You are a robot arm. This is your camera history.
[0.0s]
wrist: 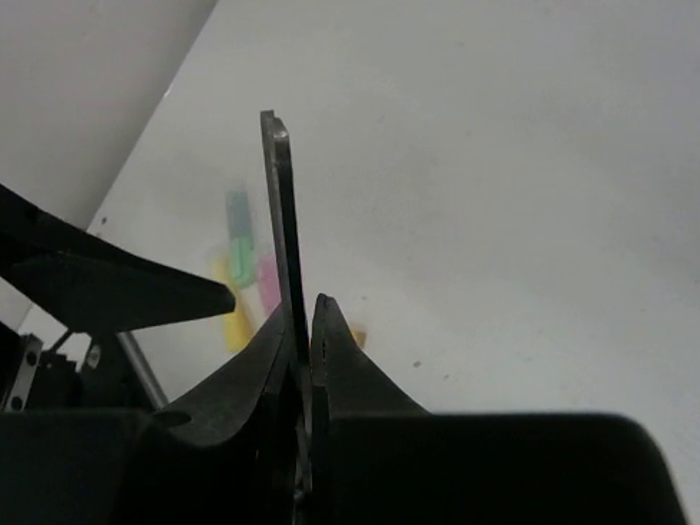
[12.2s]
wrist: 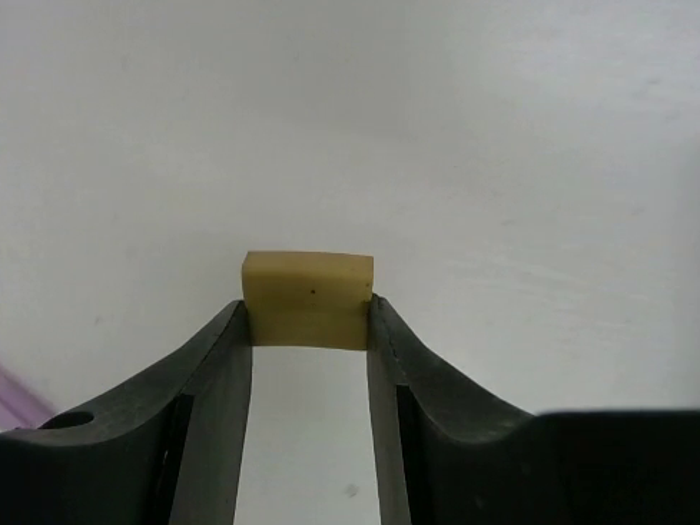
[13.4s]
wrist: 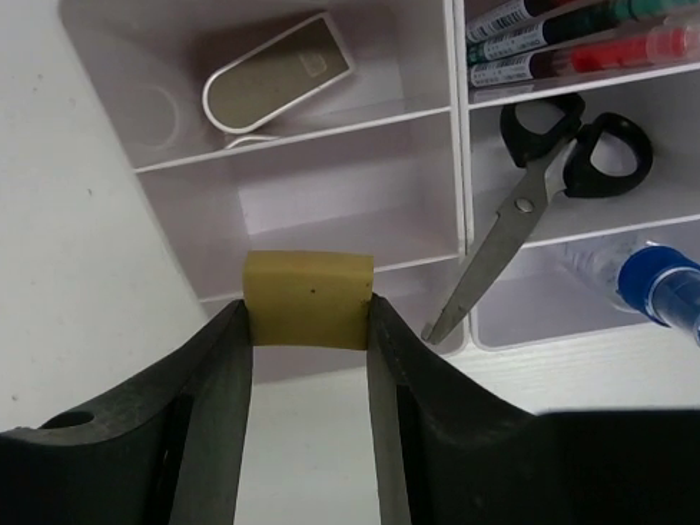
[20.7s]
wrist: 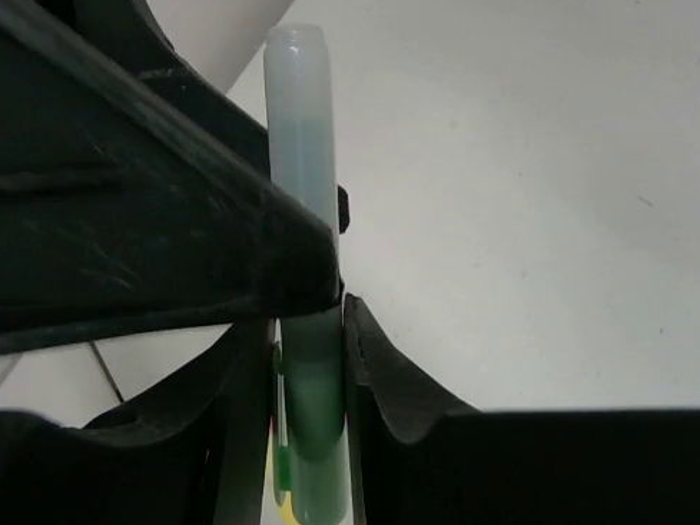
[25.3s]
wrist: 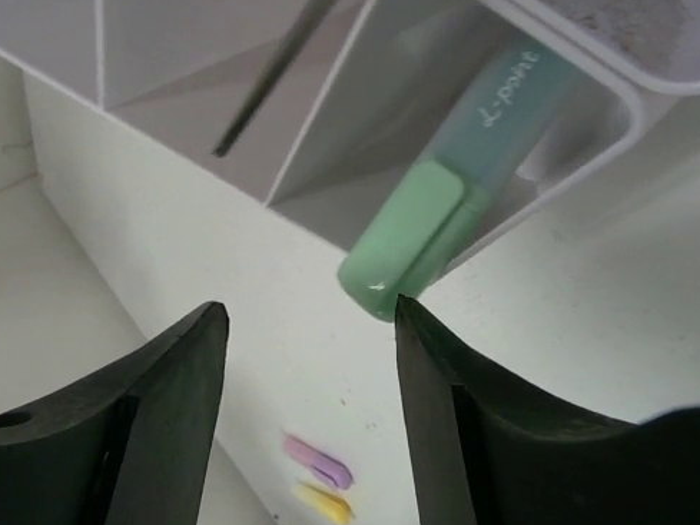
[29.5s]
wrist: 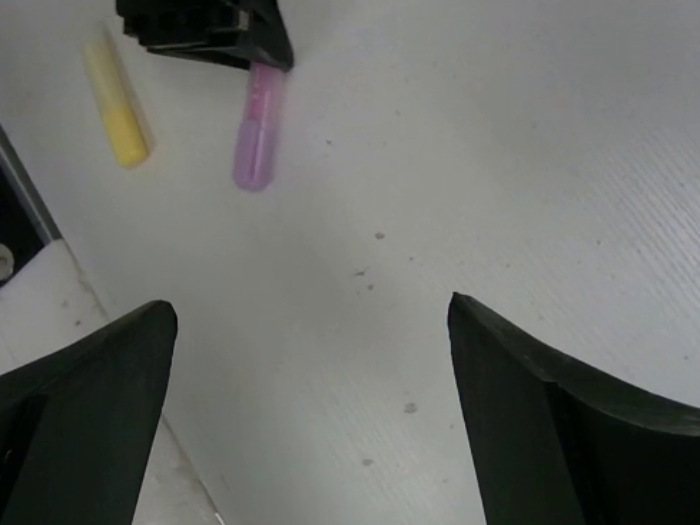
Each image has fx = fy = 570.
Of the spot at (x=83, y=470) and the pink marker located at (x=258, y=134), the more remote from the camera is the pink marker located at (x=258, y=134).
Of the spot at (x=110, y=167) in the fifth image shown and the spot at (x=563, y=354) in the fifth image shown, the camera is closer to the spot at (x=563, y=354) in the fifth image shown.
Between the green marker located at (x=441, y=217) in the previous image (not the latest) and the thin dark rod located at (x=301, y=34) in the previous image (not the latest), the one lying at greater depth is the green marker.
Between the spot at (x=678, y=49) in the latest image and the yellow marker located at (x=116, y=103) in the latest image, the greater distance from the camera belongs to the yellow marker located at (x=116, y=103) in the latest image.
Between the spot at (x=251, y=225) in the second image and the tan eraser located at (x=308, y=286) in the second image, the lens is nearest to the tan eraser located at (x=308, y=286) in the second image.
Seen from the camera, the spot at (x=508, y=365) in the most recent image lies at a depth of 10.1 cm.
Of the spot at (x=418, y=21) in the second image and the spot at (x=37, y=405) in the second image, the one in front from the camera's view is the spot at (x=418, y=21) in the second image.
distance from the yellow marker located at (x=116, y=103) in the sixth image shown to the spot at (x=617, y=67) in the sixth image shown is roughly 33.3 cm
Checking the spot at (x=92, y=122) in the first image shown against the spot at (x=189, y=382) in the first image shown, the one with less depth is the spot at (x=189, y=382) in the first image shown.
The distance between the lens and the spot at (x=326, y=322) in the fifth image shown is 39.4 cm.
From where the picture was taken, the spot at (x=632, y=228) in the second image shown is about 27.2 cm away.
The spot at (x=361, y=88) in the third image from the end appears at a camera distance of 49.8 cm.
